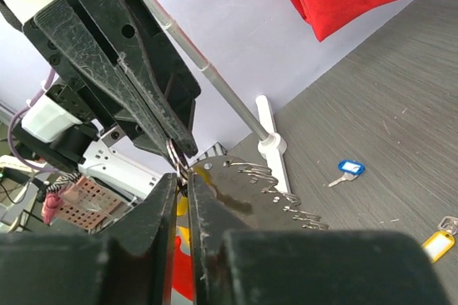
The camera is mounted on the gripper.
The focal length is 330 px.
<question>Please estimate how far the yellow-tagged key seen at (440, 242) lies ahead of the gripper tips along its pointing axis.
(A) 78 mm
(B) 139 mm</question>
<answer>A</answer>
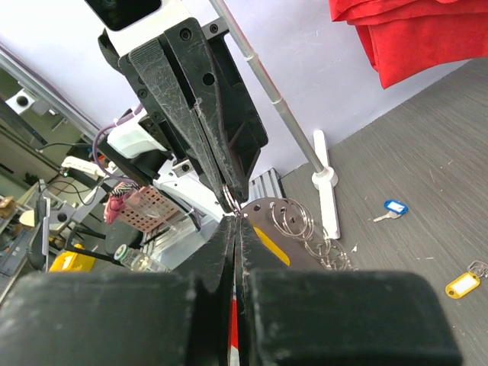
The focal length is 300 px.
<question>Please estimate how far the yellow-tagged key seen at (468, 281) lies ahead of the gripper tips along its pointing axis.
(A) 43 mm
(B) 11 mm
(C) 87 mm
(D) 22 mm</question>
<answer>C</answer>
